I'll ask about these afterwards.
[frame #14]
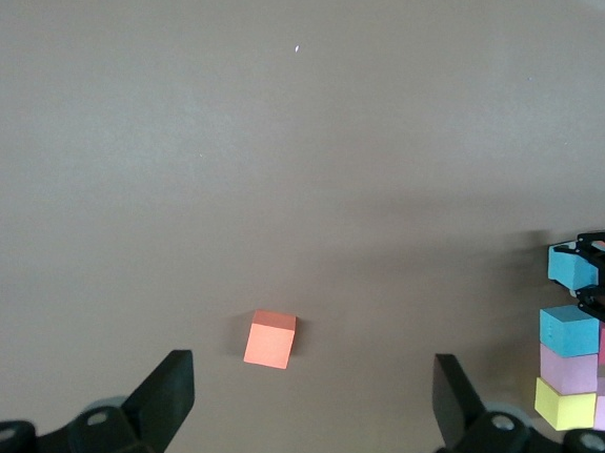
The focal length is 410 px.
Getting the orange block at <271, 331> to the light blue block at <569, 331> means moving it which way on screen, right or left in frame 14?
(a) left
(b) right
(b) right

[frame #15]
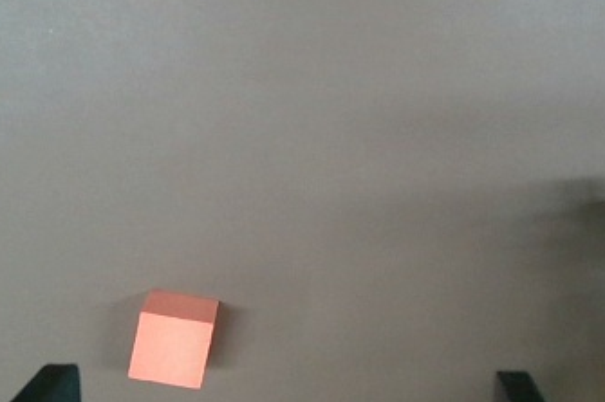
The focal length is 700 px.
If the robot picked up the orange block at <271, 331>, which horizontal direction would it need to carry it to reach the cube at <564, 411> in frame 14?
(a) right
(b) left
(a) right

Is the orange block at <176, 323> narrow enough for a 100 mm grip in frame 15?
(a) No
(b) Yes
(b) Yes

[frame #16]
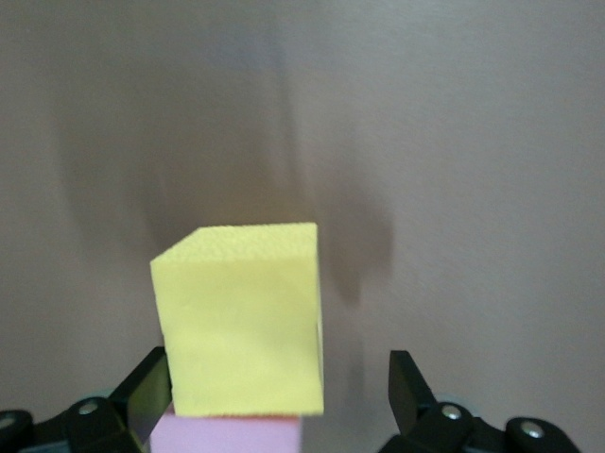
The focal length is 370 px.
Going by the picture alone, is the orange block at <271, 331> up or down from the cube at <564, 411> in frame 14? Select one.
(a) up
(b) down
(a) up

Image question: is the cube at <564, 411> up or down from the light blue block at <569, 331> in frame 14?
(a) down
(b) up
(a) down

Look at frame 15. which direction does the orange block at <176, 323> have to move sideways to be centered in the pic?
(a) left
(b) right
(b) right

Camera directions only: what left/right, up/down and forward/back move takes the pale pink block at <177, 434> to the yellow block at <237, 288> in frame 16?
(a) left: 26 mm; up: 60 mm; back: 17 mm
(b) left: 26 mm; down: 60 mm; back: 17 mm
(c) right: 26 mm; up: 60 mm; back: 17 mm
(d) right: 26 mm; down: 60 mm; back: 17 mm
(c) right: 26 mm; up: 60 mm; back: 17 mm

